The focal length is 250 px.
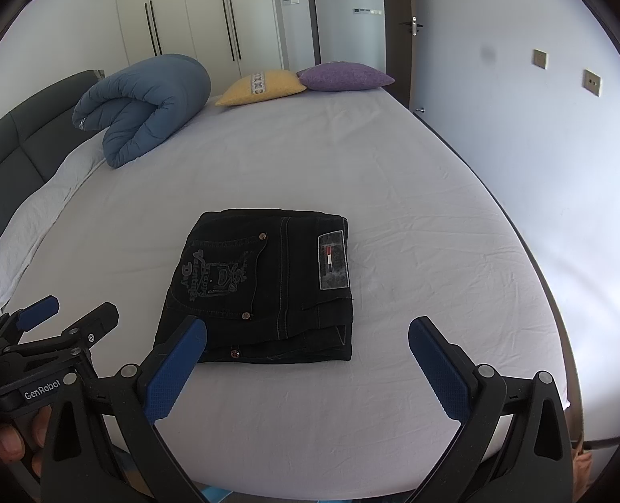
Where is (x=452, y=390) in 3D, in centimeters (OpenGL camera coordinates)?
(5.5, -5.4, -7.3)

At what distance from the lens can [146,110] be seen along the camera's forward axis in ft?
2.639

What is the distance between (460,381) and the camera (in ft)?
0.227

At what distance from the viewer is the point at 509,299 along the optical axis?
0.259 m

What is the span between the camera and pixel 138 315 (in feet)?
1.077

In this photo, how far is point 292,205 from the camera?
0.441m

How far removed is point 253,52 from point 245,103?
5.704 feet

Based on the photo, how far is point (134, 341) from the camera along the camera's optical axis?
301 millimetres

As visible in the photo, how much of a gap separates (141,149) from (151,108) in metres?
0.206

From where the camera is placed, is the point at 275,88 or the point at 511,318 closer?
the point at 511,318

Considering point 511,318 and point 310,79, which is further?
point 310,79

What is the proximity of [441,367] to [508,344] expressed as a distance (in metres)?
0.250

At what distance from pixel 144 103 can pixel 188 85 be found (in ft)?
0.911

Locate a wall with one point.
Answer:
(554, 150)

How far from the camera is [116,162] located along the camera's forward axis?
2.681 ft

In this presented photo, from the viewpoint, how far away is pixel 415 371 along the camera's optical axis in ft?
0.780

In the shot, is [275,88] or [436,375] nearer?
[436,375]

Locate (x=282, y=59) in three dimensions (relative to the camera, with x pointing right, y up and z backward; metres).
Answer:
(-0.290, 2.050, -2.046)
